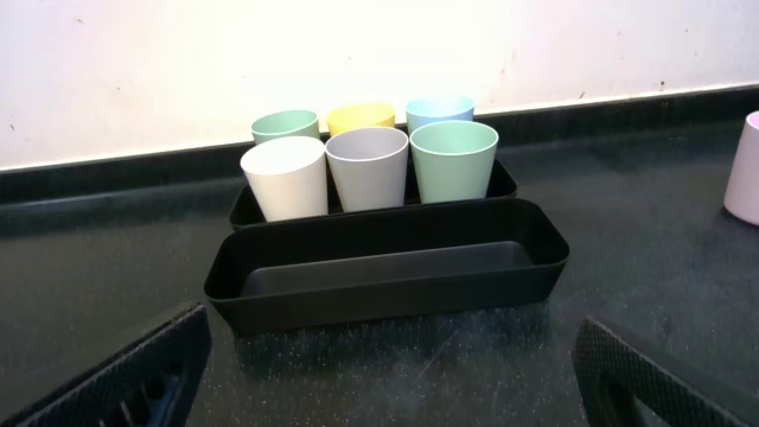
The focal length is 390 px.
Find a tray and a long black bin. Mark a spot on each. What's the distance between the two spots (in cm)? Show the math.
Tray: pixel (504, 183), depth ~ 38.5 cm
Long black bin: pixel (380, 291), depth ~ 27.7 cm
Difference across the image ~ 15.4 cm
Depth difference = 38.5 - 27.7 = 10.8 cm
Total distance = sqrt(difference across the image**2 + depth difference**2) = sqrt(15.4**2 + 10.8**2) = 18.8 cm
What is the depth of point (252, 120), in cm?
51.4
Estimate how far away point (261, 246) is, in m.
0.347
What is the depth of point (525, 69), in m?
0.483
